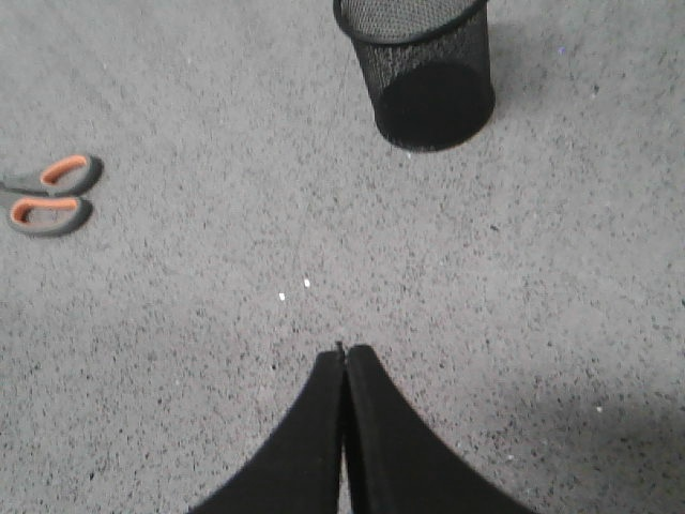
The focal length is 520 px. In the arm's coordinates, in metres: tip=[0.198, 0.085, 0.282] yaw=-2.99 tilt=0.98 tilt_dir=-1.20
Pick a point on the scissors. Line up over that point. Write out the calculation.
Scissors: at (44, 192)
Going straight down, the gripper lands at: (459, 493)
Offset right in the picture ≈ -0.301 m
Offset up in the picture ≈ 0.245 m
Picture right, in the arm's axes = (cos(yaw), sin(yaw)) = (cos(-2.99), sin(-2.99)) = (-0.989, -0.151)
Picture up, in the arm's axes = (-sin(yaw), cos(yaw)) = (0.151, -0.989)
Move = offset right × picture right + offset up × picture up = -0.301 × (-0.989, -0.151) + 0.245 × (0.151, -0.989) = (0.335, -0.197) m
Target = tip + move = (0.198, 0.085) + (0.335, -0.197) = (0.533, -0.112) m
Length of the move = √(0.335² + (-0.197)²) = 0.389 m
Lined up already (within 0.02 m)? 0.389 ≥ 0.02, so no
